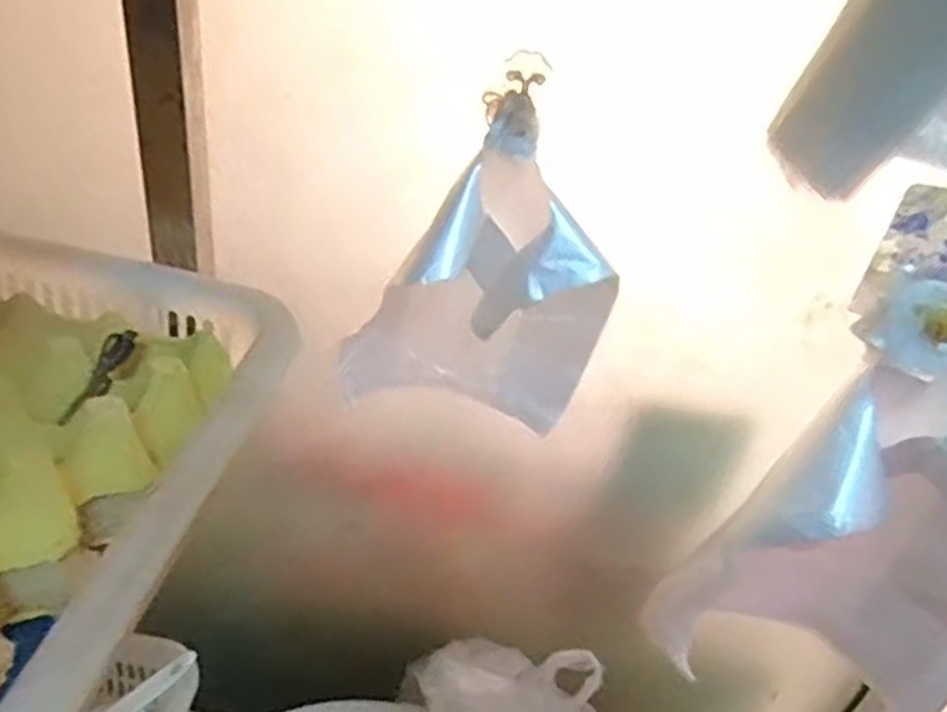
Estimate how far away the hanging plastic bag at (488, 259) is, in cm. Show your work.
Edges: (535, 109), (349, 398)
Physical span ~ 20.6 cm
Apparent span = sqrt((535 - 349)**2 + (398 - 109)**2) = 344 px
Focal length ~ 800 px
Depth = focal length * physical span / apparent span = 800 * 20.6 / 344 = 47.9 cm
